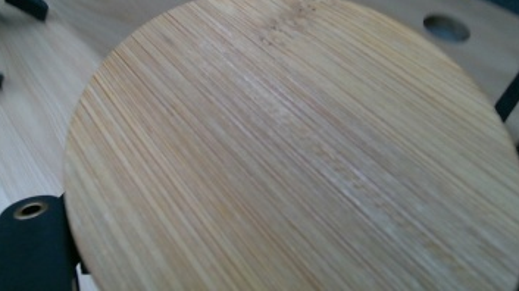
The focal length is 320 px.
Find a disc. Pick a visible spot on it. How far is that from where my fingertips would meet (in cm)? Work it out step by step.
Where the fingertips would meet: at (252, 133), depth ~ 11.2 cm
Disc: at (299, 152), depth ~ 6.7 cm
Ahead = object depth - fingertip depth = 6.7 - 11.2 = -4.5 cm
Right of the fingertips ~ 0.6 cm
Down from the fingertips ~ 0.1 cm
Straight-line distance = sqrt(ahead**2 + right**2 + down**2) = sqrt((-4.5)**2 + 0.6**2 + 0.1**2) = 4.5 cm
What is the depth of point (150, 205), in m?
0.063
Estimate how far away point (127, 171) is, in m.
0.067
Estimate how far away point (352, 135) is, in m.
0.068
